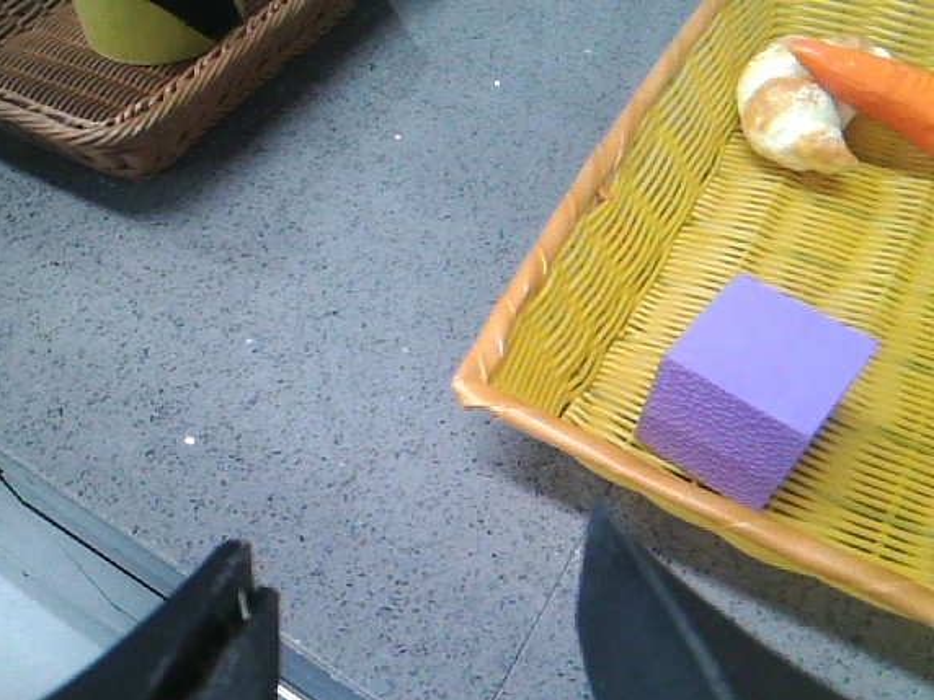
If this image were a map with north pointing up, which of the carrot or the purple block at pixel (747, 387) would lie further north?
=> the carrot
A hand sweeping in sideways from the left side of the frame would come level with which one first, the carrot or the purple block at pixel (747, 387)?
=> the purple block
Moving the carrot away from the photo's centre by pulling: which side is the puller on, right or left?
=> right
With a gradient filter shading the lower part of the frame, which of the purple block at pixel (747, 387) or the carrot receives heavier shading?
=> the purple block
